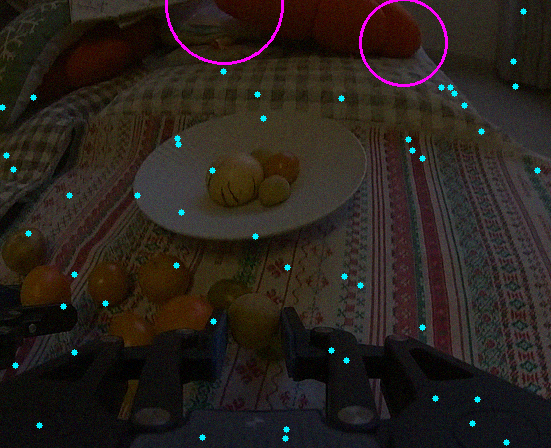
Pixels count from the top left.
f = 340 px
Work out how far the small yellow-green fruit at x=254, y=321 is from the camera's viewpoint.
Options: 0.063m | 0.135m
0.135m
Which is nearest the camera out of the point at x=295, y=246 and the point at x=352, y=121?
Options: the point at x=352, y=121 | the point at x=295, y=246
the point at x=295, y=246
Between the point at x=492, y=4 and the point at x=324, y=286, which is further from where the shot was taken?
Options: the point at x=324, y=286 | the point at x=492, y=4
the point at x=492, y=4
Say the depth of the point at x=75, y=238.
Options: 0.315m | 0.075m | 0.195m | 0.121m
0.315m
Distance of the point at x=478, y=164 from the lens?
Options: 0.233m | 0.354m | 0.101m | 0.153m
0.354m
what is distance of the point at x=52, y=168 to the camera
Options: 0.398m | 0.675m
0.398m
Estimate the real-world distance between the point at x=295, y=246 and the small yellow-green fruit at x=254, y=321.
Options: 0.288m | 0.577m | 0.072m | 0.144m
0.144m
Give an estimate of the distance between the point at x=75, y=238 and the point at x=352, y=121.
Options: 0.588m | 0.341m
0.341m
